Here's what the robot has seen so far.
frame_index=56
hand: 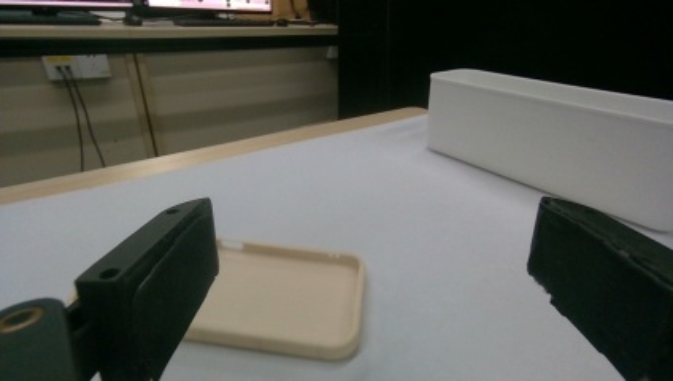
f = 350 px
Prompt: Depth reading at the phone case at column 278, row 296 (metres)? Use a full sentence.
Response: From where the picture was taken, the phone case at column 278, row 296 is about 0.22 meters away.

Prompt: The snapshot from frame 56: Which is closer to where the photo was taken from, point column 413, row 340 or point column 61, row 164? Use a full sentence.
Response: Between point column 413, row 340 and point column 61, row 164, the one closer to the camera is point column 413, row 340.

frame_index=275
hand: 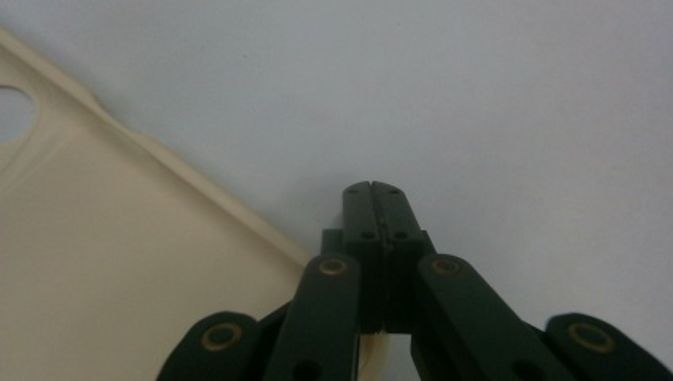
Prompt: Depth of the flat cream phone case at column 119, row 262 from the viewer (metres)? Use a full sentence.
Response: Relative to the camera, the flat cream phone case at column 119, row 262 sits at a depth of 0.08 meters.

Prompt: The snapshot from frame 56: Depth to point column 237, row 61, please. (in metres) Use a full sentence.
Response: Point column 237, row 61 lies at roughly 1.47 meters from the camera.

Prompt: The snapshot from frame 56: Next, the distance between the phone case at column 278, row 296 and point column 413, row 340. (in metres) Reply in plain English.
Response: Straight-line distance, the phone case at column 278, row 296 to point column 413, row 340: 0.09 meters.

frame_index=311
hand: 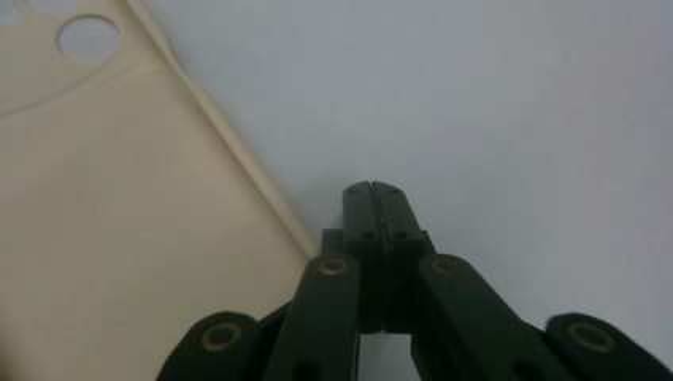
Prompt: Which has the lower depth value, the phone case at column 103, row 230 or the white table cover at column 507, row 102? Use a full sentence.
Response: From the camera's viewpoint, the closer of the phone case at column 103, row 230 and the white table cover at column 507, row 102 is the phone case.

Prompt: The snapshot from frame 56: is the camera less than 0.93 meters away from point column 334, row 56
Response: Nope

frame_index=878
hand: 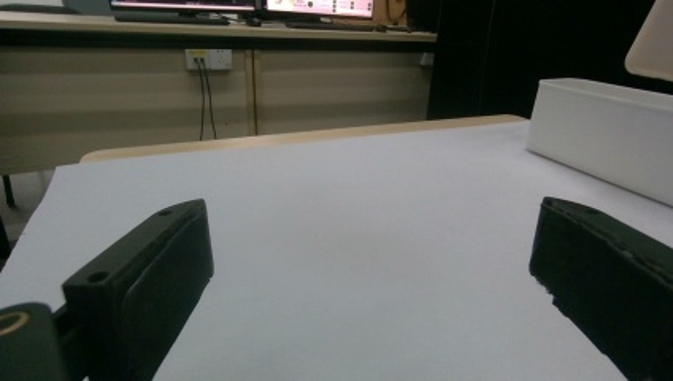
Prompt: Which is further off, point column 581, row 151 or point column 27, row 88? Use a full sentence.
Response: Comparing point column 27, row 88 and point column 581, row 151, the more distant object is point column 27, row 88.

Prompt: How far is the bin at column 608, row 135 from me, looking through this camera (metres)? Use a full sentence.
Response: From the lens, the bin at column 608, row 135 is about 0.39 meters away.

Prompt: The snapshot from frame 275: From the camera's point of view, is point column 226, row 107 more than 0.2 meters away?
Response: Nope

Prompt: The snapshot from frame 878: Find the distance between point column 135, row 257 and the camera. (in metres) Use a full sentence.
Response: The z-distance from the camera to point column 135, row 257 is 0.06 meters.

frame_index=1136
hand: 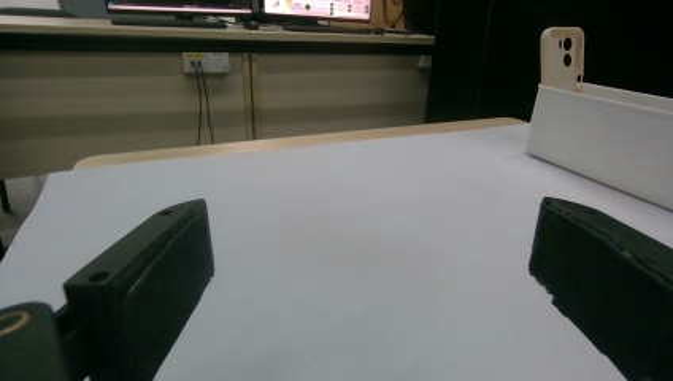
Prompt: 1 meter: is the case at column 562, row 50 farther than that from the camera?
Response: Nope

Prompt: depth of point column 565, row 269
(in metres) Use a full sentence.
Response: The camera is separated from point column 565, row 269 by 0.08 meters.

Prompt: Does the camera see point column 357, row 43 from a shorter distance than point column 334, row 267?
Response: Nope

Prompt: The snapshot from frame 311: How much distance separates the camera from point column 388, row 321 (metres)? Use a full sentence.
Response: The camera sees point column 388, row 321 at a depth of 0.08 meters.

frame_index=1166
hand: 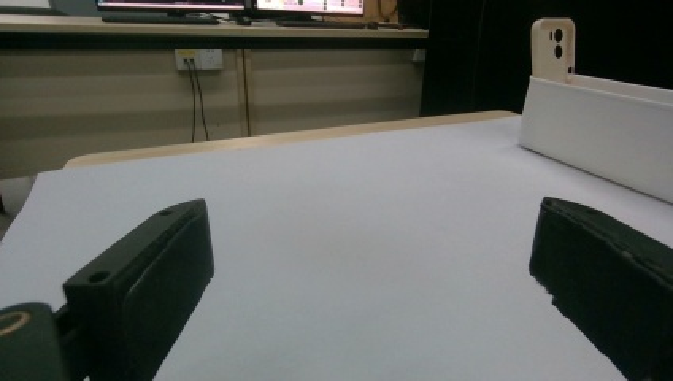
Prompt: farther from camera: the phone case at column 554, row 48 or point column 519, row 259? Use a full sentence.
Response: For the phone case at column 554, row 48 versus point column 519, row 259, the deeper object is the phone case at column 554, row 48.

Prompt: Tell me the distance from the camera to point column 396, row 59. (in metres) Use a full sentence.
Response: The picture puts point column 396, row 59 at a depth of 1.75 meters.

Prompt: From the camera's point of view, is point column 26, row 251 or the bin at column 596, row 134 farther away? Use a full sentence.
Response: Of the two, the bin at column 596, row 134 and point column 26, row 251, the farther is the bin at column 596, row 134.

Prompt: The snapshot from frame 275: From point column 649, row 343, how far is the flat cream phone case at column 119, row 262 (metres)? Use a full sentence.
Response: A straight line from point column 649, row 343 to the flat cream phone case at column 119, row 262 would be 0.18 meters long.

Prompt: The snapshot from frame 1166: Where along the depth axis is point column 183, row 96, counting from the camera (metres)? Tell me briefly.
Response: The depth of point column 183, row 96 is 1.34 meters.

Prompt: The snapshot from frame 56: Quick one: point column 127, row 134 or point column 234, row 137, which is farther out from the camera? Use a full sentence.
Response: As for point column 234, row 137 and point column 127, row 134, the farther away is point column 234, row 137.

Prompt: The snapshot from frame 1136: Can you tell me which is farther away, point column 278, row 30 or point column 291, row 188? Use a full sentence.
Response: Out of point column 278, row 30 and point column 291, row 188, the one further from the camera is point column 278, row 30.

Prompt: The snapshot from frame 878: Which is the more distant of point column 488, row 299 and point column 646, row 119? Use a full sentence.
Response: Of point column 488, row 299 and point column 646, row 119, the one farther from the camera is point column 646, row 119.

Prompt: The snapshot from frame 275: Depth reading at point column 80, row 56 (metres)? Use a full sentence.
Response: From the look of it, point column 80, row 56 is 0.11 meters from the camera.

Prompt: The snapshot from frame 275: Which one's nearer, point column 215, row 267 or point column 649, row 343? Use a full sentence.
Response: Between point column 649, row 343 and point column 215, row 267, the nearer to the camera turns out to be point column 215, row 267.

